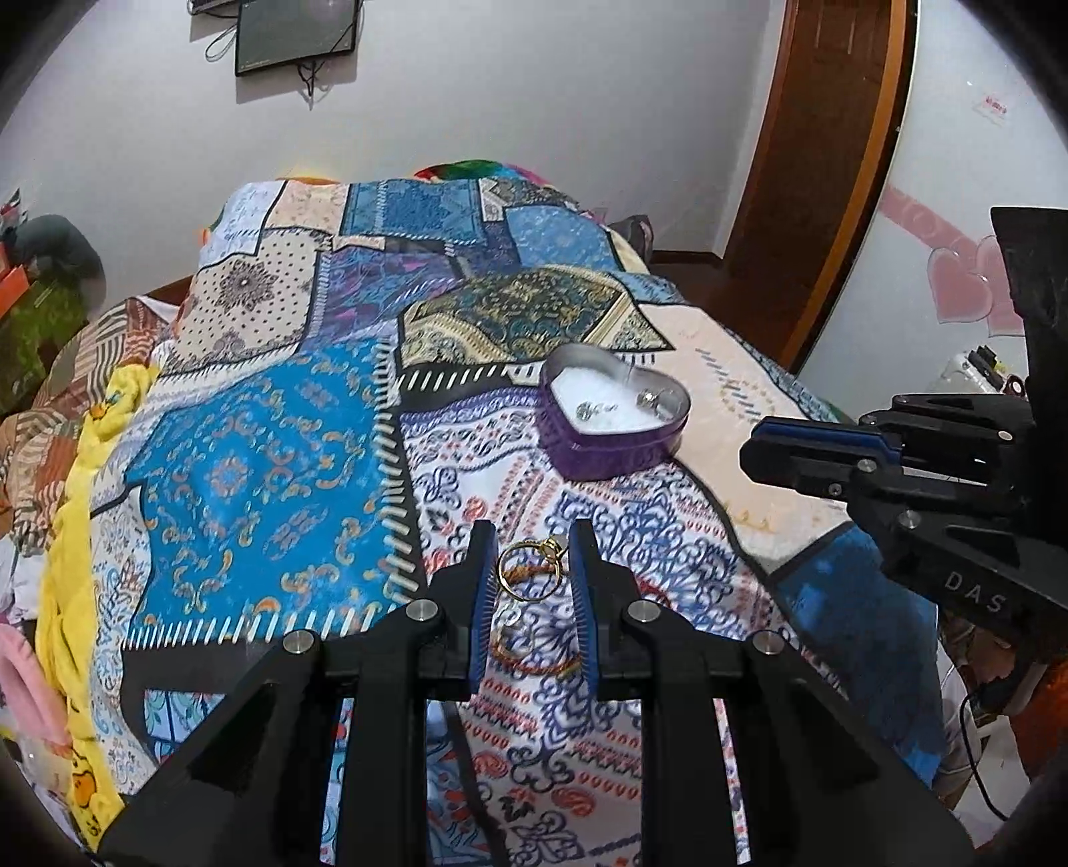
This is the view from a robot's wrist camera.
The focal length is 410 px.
What would you say the width of the purple heart-shaped box is?

0.092m

what depth is the quilt at (339,407) at

0.282m

How far does the purple heart-shaped box lie from the point of view of this shot?

0.223m

